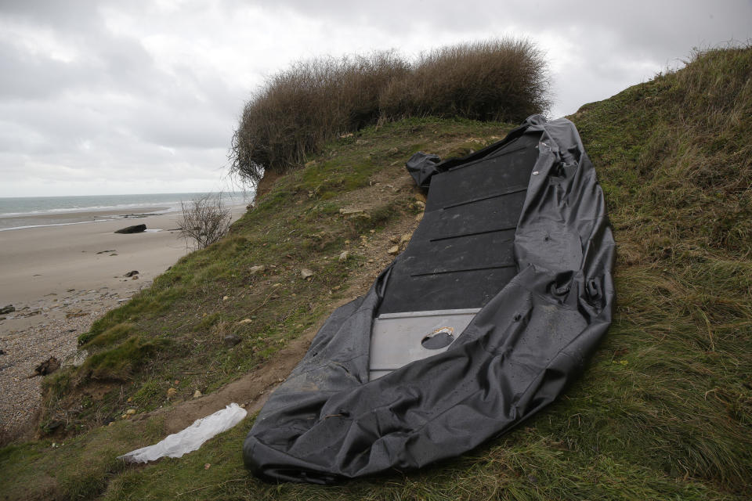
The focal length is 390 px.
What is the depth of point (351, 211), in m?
5.926
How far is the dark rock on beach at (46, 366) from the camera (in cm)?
419.9
